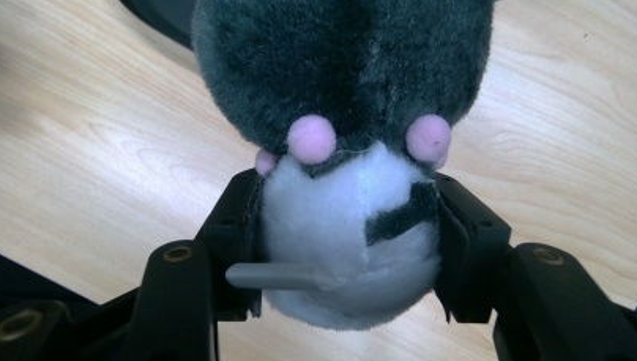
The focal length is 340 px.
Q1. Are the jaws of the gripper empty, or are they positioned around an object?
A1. The jaws are positioned around a plush toy, with one on each side of it.

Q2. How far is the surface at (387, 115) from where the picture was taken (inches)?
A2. 2.6

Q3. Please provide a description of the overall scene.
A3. A plush toy with dark fur, a white lower part and small pink pompoms is positioned between two black gripper jaws. Beneath it is a light surface with a wood-grain pattern. Part of a dark object with a curved edge is visible at the upper left.

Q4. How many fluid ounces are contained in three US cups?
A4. Three US cups contain 24 US fluid ounces.

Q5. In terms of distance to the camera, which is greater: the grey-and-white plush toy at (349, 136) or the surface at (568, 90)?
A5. surface at (568, 90)

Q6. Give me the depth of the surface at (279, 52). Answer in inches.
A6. 2.5

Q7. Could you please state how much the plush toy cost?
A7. Its price cannot be determined from the photo.

